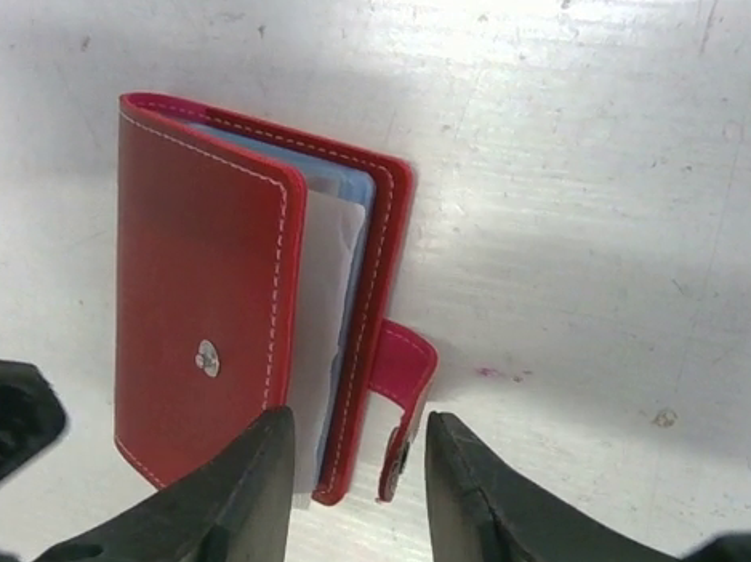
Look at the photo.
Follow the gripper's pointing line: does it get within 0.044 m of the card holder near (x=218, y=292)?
yes

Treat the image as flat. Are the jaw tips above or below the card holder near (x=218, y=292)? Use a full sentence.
The jaw tips appear below the card holder near (x=218, y=292) in the image.

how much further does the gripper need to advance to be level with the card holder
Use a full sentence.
The approach-axis offset between the TCP and the card holder is 0.030 m.

